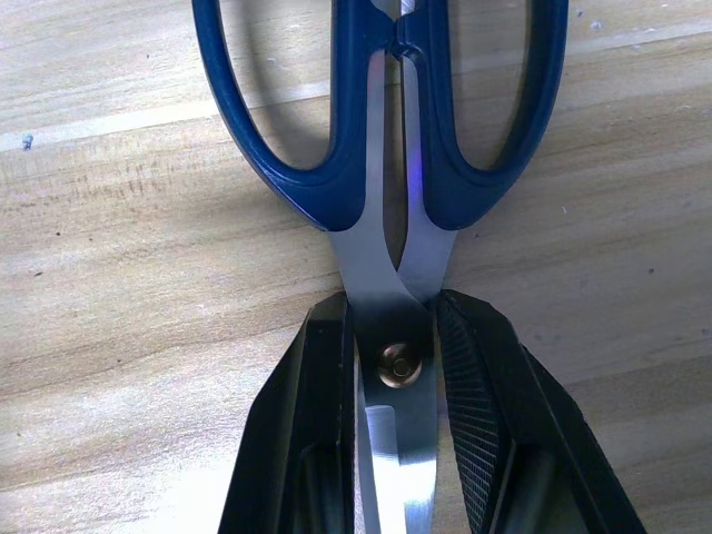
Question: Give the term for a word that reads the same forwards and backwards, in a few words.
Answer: A palindrome

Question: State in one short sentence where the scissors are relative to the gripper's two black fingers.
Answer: The scissors are between the gripper's two black fingers.

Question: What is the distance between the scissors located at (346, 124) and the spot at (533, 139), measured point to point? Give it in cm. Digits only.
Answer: 4.3

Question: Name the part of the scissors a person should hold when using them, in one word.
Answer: Handles

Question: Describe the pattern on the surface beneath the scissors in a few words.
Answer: Light wood grain with streaks

